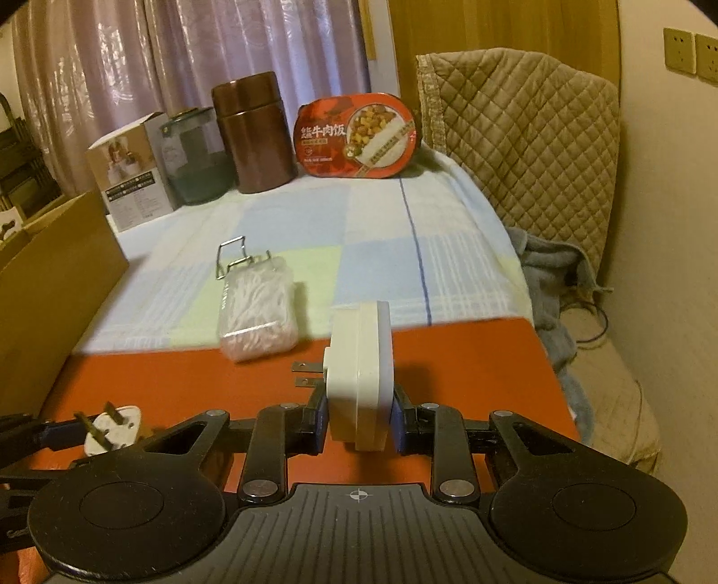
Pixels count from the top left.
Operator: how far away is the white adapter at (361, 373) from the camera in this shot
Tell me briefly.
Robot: The white adapter at (361, 373) sits about 4.8 inches away.
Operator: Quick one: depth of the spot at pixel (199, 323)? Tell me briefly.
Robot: That's 11.3 inches.
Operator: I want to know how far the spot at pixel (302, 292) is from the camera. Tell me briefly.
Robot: Its depth is about 11.8 inches.
